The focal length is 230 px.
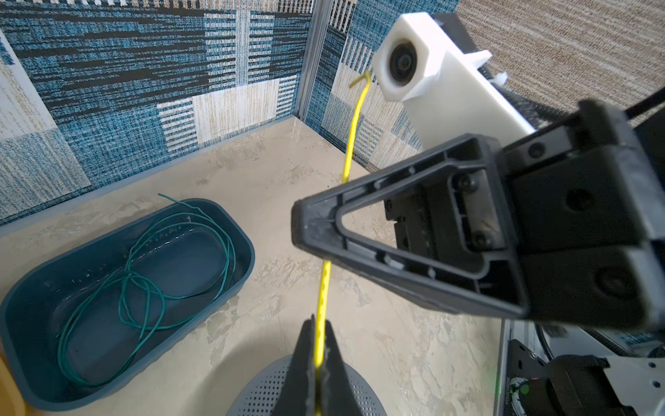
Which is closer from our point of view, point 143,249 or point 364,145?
point 143,249

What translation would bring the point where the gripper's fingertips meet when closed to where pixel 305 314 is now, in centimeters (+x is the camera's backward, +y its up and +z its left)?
(-28.6, -12.3, 2.2)

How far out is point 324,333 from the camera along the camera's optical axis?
3.21 inches

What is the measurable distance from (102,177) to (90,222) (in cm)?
10.0

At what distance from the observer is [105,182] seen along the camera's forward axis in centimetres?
44.5

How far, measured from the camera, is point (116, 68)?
365 mm

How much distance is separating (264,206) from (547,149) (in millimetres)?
455

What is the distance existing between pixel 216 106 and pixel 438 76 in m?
0.538

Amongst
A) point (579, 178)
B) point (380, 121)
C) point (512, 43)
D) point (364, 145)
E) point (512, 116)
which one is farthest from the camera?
point (364, 145)

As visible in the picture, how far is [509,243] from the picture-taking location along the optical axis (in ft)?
0.279

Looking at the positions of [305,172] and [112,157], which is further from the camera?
[305,172]

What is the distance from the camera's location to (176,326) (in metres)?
0.322

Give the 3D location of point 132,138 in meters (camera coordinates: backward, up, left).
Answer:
(-0.442, 0.110, 0.353)

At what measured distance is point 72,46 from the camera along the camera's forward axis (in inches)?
12.41

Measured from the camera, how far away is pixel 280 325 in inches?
14.19

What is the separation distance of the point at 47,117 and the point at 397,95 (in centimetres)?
48.4

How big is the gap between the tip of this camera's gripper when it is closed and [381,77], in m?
0.137

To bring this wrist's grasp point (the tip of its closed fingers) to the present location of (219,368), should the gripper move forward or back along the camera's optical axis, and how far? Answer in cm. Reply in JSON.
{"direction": "forward", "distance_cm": 21.5}

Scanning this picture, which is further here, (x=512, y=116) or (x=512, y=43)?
(x=512, y=43)

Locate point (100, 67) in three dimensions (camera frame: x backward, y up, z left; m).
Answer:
(-0.350, 0.188, 0.328)

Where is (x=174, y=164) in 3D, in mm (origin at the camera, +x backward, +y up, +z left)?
(-497, 72, 308)

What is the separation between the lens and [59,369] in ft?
0.850

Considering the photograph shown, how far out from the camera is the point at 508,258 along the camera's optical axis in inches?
3.30

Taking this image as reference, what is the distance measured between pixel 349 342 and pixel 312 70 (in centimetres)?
66.1

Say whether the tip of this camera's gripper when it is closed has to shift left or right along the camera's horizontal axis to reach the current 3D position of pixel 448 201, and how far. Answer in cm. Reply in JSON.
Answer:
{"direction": "right", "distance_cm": 5.5}

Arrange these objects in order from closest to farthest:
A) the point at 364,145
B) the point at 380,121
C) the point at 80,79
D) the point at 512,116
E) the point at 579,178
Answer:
1. the point at 579,178
2. the point at 512,116
3. the point at 80,79
4. the point at 380,121
5. the point at 364,145

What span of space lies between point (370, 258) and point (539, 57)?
559mm
